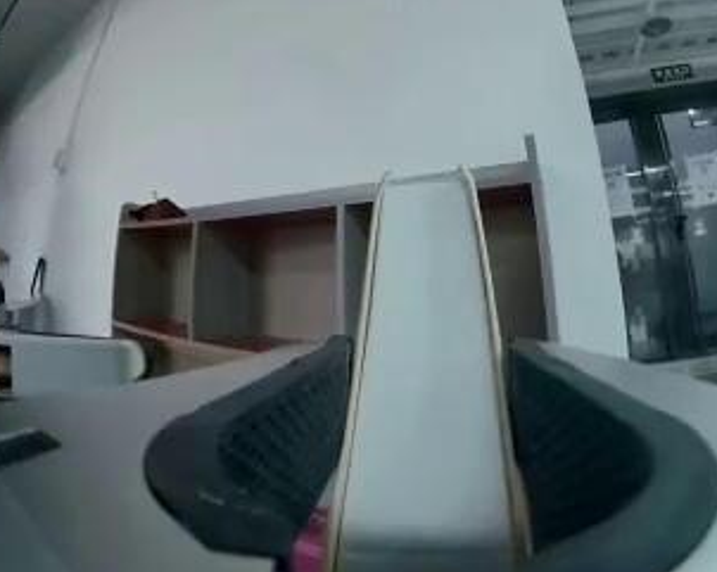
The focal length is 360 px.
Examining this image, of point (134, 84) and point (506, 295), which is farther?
point (134, 84)

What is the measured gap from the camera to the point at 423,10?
536mm

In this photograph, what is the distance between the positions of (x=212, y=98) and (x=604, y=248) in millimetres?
943

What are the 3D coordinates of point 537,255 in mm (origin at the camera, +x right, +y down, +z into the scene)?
(244, -32, 457)

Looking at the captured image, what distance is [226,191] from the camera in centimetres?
78.2

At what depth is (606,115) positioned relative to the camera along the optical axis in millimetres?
2475

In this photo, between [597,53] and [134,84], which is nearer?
[134,84]

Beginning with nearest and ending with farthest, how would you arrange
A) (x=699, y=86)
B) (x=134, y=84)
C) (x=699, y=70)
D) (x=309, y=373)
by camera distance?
(x=309, y=373), (x=134, y=84), (x=699, y=70), (x=699, y=86)

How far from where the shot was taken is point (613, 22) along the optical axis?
146.0 centimetres

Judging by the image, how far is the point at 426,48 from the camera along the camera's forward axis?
53.7 centimetres

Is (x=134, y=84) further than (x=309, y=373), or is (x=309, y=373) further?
(x=134, y=84)

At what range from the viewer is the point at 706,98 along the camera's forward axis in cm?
195.7

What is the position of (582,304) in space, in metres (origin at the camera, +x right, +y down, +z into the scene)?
(0.298, 0.042, 0.439)

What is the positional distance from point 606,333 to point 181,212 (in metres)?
0.782

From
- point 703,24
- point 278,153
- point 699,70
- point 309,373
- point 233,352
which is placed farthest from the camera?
point 699,70

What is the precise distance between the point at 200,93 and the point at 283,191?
465mm

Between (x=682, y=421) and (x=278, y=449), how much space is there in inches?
3.11

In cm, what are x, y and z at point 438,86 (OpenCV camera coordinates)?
(13.0, -33.4, 53.0)

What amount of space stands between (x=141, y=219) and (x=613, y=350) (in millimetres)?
896

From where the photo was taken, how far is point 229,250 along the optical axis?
2.270 ft

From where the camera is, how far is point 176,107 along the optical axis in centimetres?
92.0

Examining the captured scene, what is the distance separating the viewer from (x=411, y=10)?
1.797 ft

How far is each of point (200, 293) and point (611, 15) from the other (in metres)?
2.577
